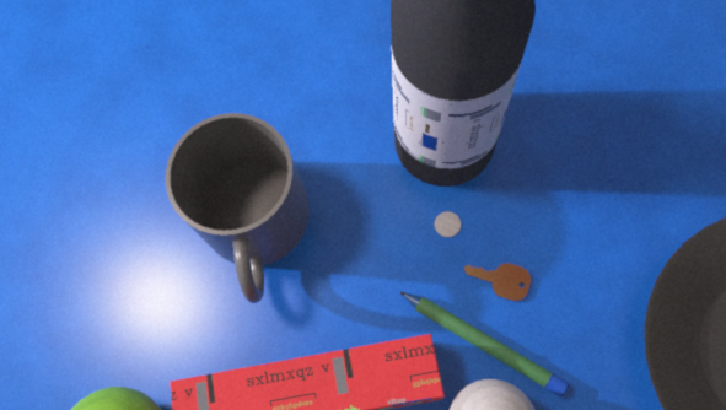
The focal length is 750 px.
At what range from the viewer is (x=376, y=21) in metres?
0.614

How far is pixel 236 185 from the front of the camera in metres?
0.574

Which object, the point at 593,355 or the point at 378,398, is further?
the point at 593,355

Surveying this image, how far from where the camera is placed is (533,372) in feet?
1.689

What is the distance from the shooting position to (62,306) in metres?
0.557

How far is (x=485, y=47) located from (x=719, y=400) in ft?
0.984

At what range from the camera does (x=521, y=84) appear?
0.591m

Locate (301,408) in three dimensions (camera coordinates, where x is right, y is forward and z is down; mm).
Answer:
(-40, 488, 132)

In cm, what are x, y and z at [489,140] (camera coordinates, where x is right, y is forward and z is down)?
(8.4, 50.7, -4.3)

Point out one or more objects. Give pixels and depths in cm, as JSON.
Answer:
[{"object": "marker", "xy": [488, 344], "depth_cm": 52.2}, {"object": "box", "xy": [306, 389], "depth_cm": 49.1}, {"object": "coin", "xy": [447, 224], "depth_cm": 55.8}]

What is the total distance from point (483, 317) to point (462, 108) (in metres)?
0.172

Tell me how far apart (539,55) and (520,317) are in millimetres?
207

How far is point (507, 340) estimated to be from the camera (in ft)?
1.748

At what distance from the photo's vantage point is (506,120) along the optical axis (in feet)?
1.911

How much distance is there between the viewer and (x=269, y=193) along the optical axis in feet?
1.872

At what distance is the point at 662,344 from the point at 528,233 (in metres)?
0.115
